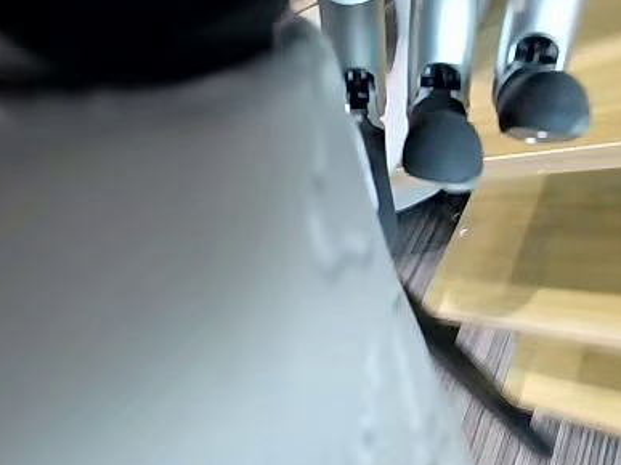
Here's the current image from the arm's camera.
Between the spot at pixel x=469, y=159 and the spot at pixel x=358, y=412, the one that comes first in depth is the spot at pixel x=358, y=412.
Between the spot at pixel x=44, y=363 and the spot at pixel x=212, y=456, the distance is 0.9 inches.
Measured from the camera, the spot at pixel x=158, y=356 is 2.5 inches away.
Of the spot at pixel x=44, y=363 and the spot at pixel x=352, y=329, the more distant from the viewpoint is the spot at pixel x=352, y=329.
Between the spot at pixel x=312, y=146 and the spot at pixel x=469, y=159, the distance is 2.1 inches.
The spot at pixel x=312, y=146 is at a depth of 2.9 inches.
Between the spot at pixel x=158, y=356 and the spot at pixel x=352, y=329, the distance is 1.3 inches.
